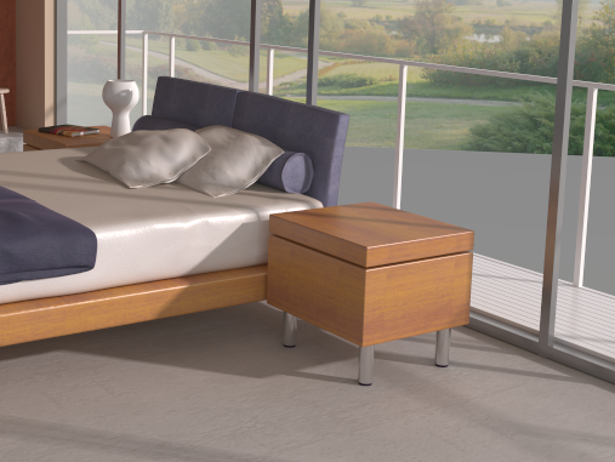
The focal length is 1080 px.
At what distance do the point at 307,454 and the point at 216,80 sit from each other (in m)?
22.0

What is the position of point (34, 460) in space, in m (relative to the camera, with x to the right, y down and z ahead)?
(-0.87, 0.73, 3.46)

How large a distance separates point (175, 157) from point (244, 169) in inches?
14.2

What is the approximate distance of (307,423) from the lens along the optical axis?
3840mm

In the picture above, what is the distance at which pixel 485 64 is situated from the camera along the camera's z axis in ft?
81.0

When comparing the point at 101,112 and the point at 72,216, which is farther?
the point at 101,112

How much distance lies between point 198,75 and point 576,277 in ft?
66.8

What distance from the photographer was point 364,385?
13.8 ft

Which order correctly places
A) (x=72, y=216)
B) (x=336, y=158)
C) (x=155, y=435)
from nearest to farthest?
(x=155, y=435) < (x=72, y=216) < (x=336, y=158)

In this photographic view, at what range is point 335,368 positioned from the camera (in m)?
4.39

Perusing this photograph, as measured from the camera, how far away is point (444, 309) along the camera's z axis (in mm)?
4331

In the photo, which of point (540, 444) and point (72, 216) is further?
point (72, 216)

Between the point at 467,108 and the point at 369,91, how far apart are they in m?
2.29

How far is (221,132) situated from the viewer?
5.22 metres

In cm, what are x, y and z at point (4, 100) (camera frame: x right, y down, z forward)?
(-247, -106, 860)

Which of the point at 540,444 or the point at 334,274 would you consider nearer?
the point at 540,444

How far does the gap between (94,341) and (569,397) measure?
1930mm

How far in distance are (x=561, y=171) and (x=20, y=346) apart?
7.65ft

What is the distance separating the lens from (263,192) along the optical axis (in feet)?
16.1

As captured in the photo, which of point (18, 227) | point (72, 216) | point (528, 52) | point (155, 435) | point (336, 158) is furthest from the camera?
point (528, 52)

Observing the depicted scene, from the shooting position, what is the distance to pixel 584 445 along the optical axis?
12.4ft

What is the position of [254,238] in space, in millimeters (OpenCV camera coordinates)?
(-228, 30, 4584)

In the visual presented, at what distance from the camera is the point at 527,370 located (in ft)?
14.7
